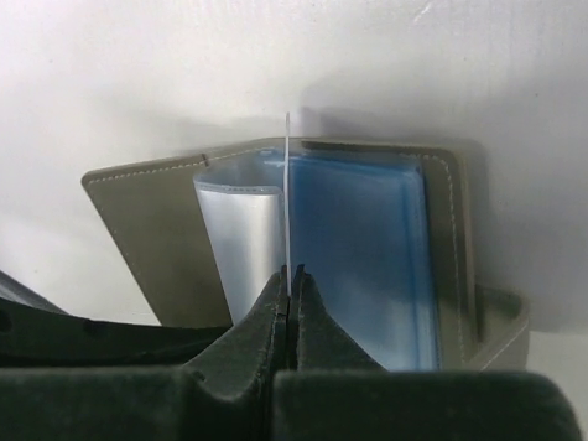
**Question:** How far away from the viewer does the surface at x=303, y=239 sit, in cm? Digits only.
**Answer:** 16.3

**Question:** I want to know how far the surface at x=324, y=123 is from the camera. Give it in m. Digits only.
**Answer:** 0.155

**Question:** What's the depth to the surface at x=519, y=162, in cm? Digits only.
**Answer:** 12.0

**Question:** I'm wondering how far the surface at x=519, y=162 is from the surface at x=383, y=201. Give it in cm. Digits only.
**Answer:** 3.7

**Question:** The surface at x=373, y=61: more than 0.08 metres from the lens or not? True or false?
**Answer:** true

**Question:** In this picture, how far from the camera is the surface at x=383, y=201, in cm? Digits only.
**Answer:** 13.5

